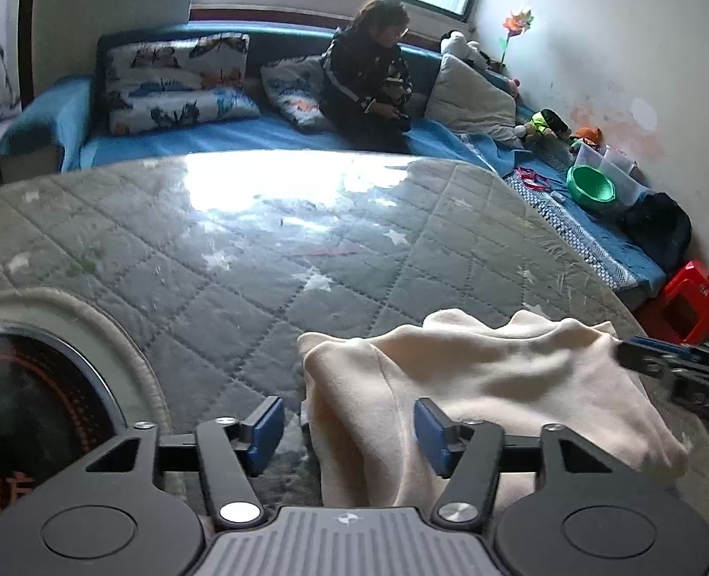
closer one (the point at <70, 376>, the point at <301, 4>): The point at <70, 376>.
closer one (the point at <49, 453>, the point at <492, 56>): The point at <49, 453>.
closer one (the point at <388, 194>, the point at <180, 253>): The point at <180, 253>.
